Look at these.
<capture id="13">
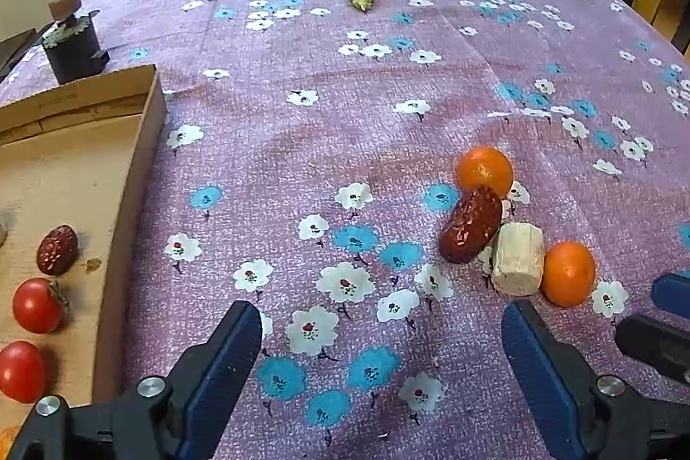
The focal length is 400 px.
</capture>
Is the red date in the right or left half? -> right
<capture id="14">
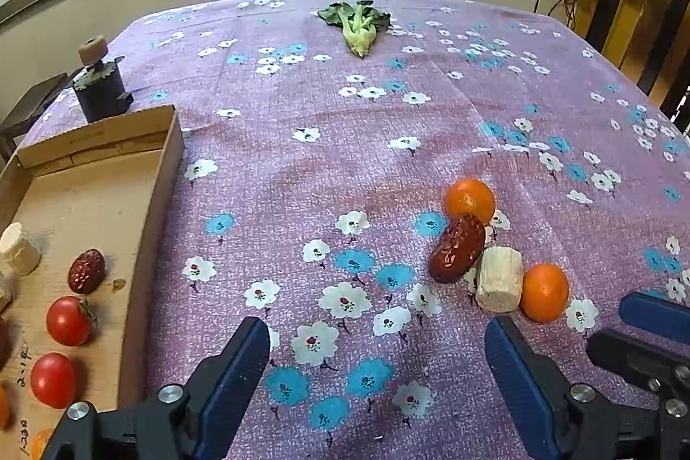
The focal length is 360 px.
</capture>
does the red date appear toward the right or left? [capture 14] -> right
